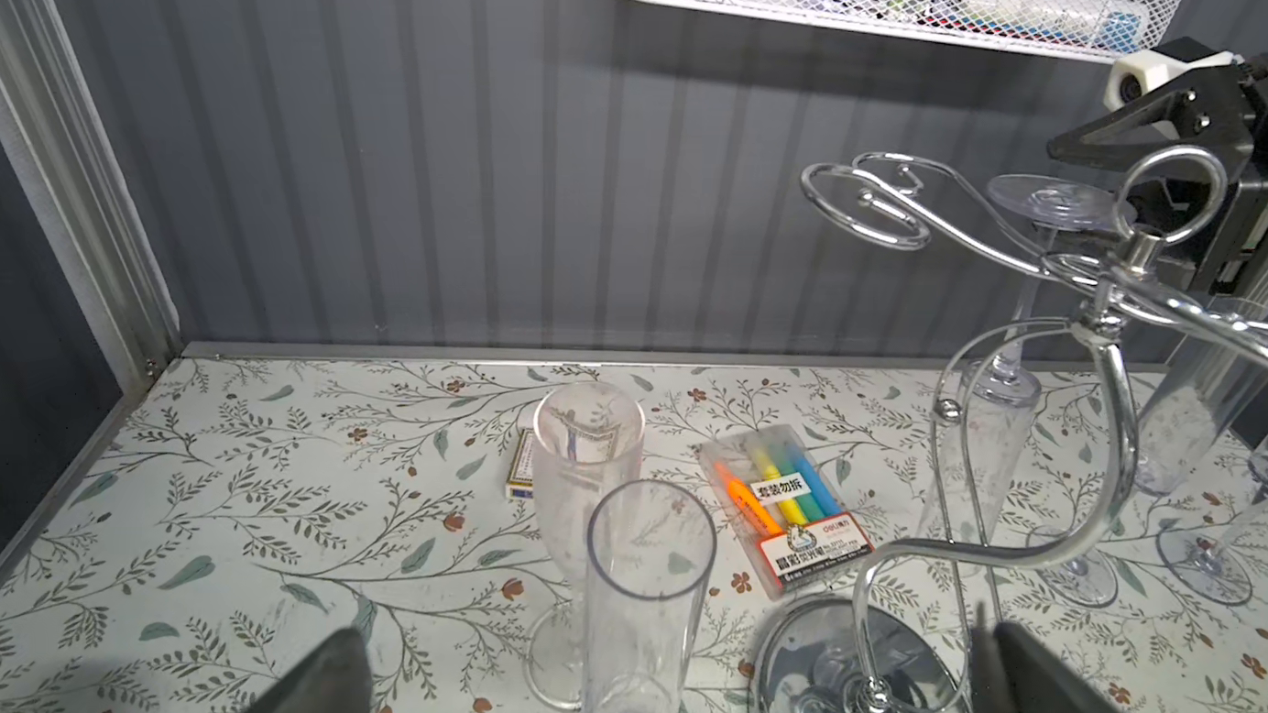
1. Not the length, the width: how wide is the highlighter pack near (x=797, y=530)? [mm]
Approximately 90 millimetres
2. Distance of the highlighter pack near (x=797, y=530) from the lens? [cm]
Approximately 50.0 centimetres
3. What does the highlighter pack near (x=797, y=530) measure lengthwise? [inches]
Approximately 5.3 inches
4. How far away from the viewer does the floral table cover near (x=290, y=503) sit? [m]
Approximately 0.480 metres
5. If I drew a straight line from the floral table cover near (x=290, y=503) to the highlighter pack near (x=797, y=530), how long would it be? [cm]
Approximately 40.0 centimetres
